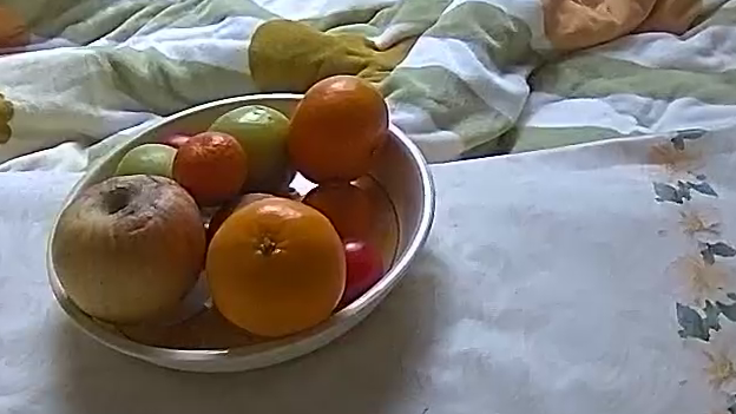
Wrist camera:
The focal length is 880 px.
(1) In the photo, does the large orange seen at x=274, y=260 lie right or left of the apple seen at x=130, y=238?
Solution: right
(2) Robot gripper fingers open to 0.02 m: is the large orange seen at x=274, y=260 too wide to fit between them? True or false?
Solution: true
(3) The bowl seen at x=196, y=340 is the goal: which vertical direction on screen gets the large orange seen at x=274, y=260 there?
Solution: down
